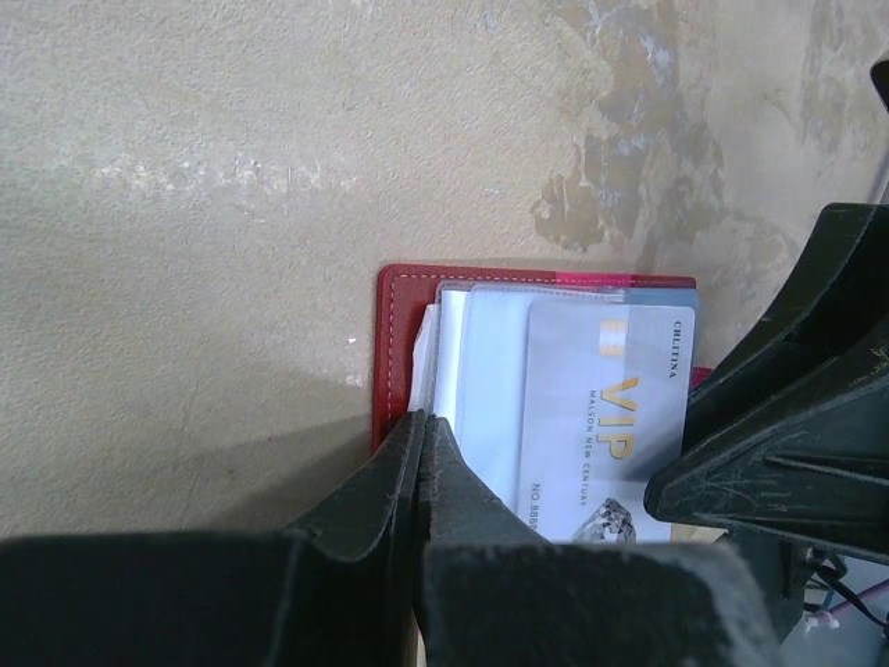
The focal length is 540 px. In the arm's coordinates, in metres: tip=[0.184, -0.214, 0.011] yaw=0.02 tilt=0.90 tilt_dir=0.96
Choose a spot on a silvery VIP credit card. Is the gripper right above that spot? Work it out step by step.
Silvery VIP credit card: pixel (606, 417)
Spot straight below the gripper: (412, 422)
Gap right in the picture ~ 0.053 m
Gap up in the picture ~ -0.002 m
Picture right, in the arm's axes = (cos(yaw), sin(yaw)) = (cos(0.02), sin(0.02)) = (1.000, 0.020)
Picture up, in the arm's axes = (-sin(yaw), cos(yaw)) = (-0.020, 1.000)
Move = gap right * picture right + gap up * picture up = 0.053 * (1.000, 0.020) + (-0.002) * (-0.020, 1.000) = (0.053, -0.001) m
Target = tip + move = (0.184, -0.214) + (0.053, -0.001) = (0.237, -0.215) m
Distance to move = sqrt(0.053**2 + (-0.001)**2) = 0.053 m
Lined up (within 0.02 m)? 0.053 >= 0.02, so no
